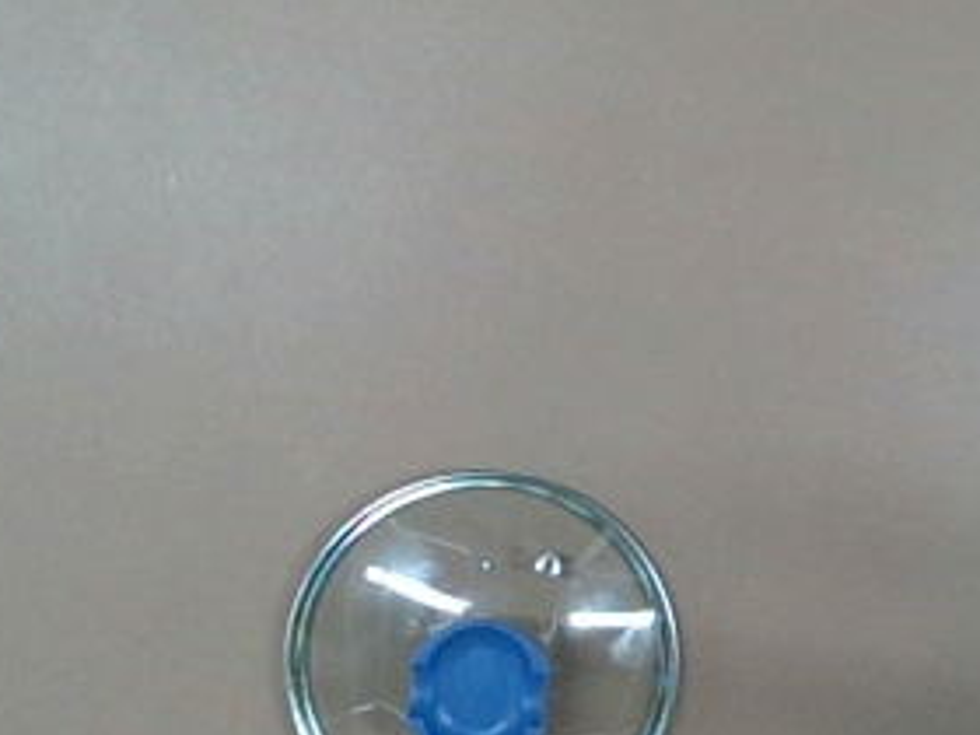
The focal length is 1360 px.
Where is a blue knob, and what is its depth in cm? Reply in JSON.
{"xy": [484, 677], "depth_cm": 55.0}
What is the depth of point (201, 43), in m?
0.575
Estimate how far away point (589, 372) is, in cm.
59.9
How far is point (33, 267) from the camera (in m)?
0.575
